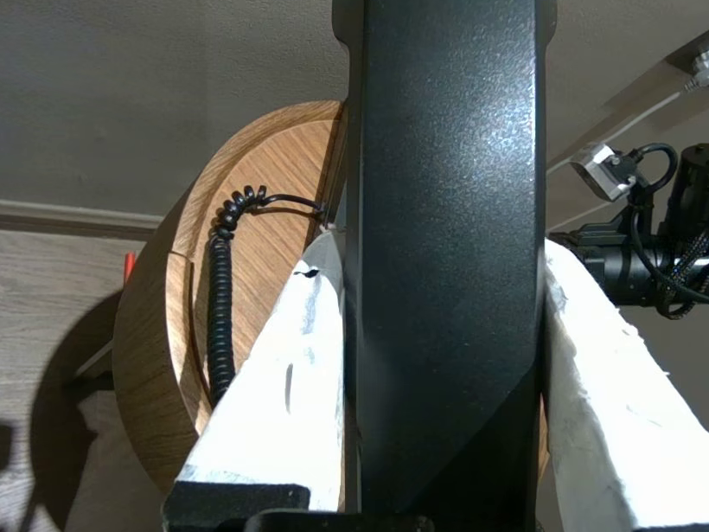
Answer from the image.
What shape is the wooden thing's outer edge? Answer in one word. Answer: Curved
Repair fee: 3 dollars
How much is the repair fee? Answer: 3 dollars
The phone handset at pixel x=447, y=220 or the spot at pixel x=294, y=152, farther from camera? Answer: the spot at pixel x=294, y=152
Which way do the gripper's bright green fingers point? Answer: The fingers are white, not green.
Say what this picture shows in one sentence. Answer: A gripper with two white fingers is around a long black phone handset, with a wooden object and a coiled black cord behind it.
